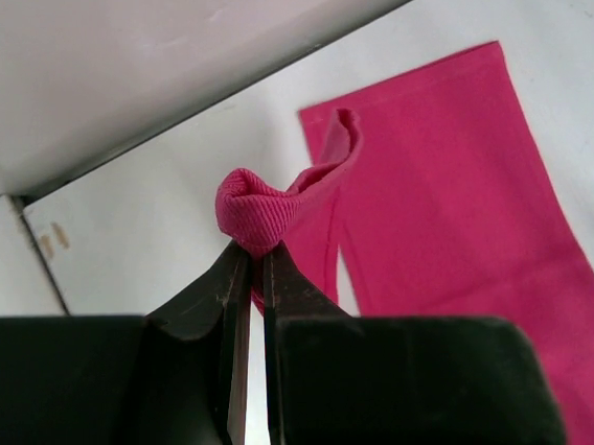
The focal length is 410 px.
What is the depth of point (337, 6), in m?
0.400
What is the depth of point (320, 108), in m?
0.407
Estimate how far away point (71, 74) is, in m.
0.298
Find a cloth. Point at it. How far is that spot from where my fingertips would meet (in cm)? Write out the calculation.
Where the fingertips would meet: at (259, 244), depth ≈ 14.9 cm
Cloth: at (455, 228), depth ≈ 39.0 cm
Ahead = object depth − fingertip depth = 39.0 − 14.9 = 24.1 cm
Right of the fingertips ≈ 17.8 cm
Down from the fingertips ≈ 1.1 cm
Distance = √(ahead² + right² + down²) = √(24.1² + 17.8² + 1.1²) = 30.0 cm
